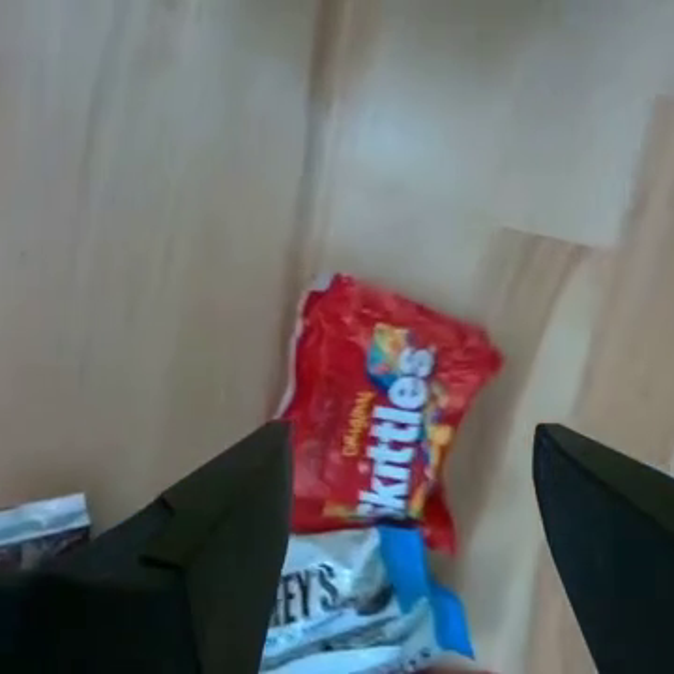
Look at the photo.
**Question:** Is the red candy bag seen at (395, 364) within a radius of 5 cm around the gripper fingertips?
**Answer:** No

